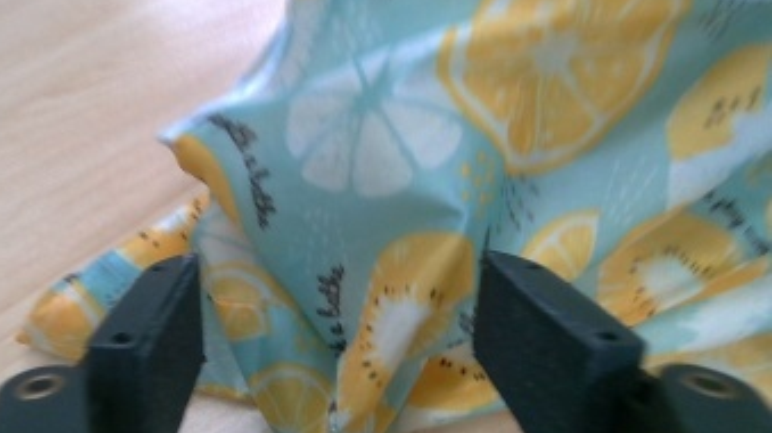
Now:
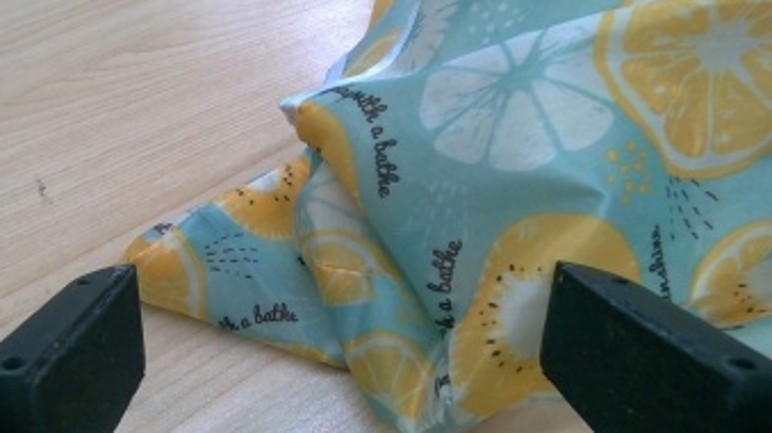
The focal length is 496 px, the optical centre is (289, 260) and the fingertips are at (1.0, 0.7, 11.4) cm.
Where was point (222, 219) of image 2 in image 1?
[122, 267]
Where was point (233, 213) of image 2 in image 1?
[135, 258]
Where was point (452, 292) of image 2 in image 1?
[341, 316]
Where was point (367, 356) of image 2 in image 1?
[270, 389]
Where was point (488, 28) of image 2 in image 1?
[350, 43]
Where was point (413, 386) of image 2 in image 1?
[318, 414]
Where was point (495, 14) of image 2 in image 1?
[356, 28]
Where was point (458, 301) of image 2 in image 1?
[348, 325]
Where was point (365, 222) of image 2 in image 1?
[257, 253]
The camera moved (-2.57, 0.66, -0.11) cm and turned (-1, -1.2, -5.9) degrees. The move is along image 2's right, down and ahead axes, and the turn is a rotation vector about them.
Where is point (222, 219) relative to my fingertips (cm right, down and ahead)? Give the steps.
In image 1: (122, 267)
Lens distortion: small
Without the rotation = (122, 267) rotated by (1, 1.2, 5.9) degrees = (134, 242)
Parallax in x = 134 - 222 = -88 px
Pixels from centre = 134 - 289 = -155 px
Depth = (focal length * move right - pixels from centre * move ahead) / parallax = (496 * (-2.57) - (-155) * (-0.11)) / (-88) = (-1274.72 - 17.05) / (-88) = -1291.77 / (-88) = 14.7 cm
Right of the camera = (x - centre x) * depth / focal length = (222 - 289) * 14.7 / 496 = -2.0 cm
Down from the camera = (y - centre y) * depth / focal length = (219 - 260) * 14.7 / 496 = -1.2 cm
From the fingertips = (right, down, depth) - fingertips = (-2.0, -1.2, 14.7) - (1.0, 0.7, 11.4) = (-3.0, -1.9, 3.3) cm
Between the fingers? no
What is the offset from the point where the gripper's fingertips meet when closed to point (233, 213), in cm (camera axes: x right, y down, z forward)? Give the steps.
In image 1: (135, 258)
Lens distortion: small
Without the rotation = (135, 258) rotated by (1, 1.2, 5.9) degrees = (148, 234)
Parallax in x = 148 - 233 = -85 px
Pixels from centre = 148 - 289 = -141 px
Depth = (focal length * move right - pixels from centre * move ahead) / parallax = (496 * (-2.57) - (-141) * (-0.11)) / (-85) = (-1274.72 - 15.51) / (-85) = -1290.23 / (-85) = 15.2 cm
Right of the camera = (x - centre x) * depth / focal length = (233 - 289) * 15.2 / 496 = -1.7 cm
Down from the camera = (y - centre y) * depth / focal length = (213 - 260) * 15.2 / 496 = -1.4 cm
From the fingertips = (right, down, depth) - fingertips = (-1.7, -1.4, 15.2) - (1.0, 0.7, 11.4) = (-2.7, -2.1, 3.8) cm
Between the fingers? no
